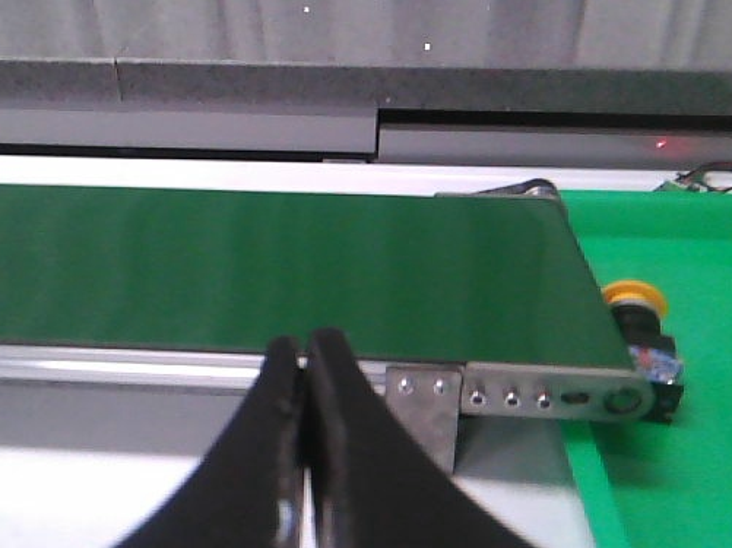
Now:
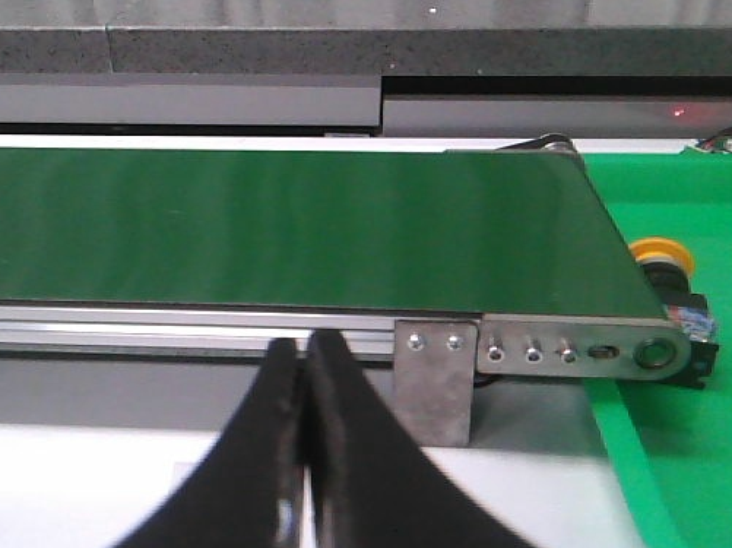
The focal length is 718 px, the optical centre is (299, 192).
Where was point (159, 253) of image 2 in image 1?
[171, 296]
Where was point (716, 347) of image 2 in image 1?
[681, 387]
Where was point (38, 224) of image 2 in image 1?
[57, 264]
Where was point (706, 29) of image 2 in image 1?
[686, 72]
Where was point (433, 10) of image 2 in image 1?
[427, 46]
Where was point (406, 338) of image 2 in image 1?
[397, 382]
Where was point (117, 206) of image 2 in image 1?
[130, 247]
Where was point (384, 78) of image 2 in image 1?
[380, 110]
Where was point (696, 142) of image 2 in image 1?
[676, 176]
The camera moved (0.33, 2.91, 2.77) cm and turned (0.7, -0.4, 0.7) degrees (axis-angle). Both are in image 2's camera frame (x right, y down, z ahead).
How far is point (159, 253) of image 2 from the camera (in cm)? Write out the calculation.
Match in image 1: (171, 296)
Lens distortion: small
Without the rotation = (171, 296) rotated by (-0.7, 0.4, -0.7) degrees = (177, 306)
Parallax in y = 306 − 253 = 53 px
Pixels from centre = 306 − 192 = 114 px
Depth = (focal length × move down − pixels from centre × move ahead) / parallax = (718 × 2.91 − 114 × 2.77) / 53 = (2089.38 − 315.78) / 53 = 1773.6 / 53 = 33.5 cm
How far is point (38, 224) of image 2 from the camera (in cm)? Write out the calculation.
Match in image 1: (57, 264)
Lens distortion: small
Without the rotation = (57, 264) rotated by (-0.7, 0.4, -0.7) degrees = (63, 276)
Parallax in y = 276 − 224 = 52 px
Pixels from centre = 276 − 192 = 84 px
Depth = (focal length × move down − pixels from centre × move ahead) / parallax = (718 × 2.91 − 84 × 2.77) / 52 = (2089.38 − 232.68) / 52 = 1856.7 / 52 = 35.7 cm
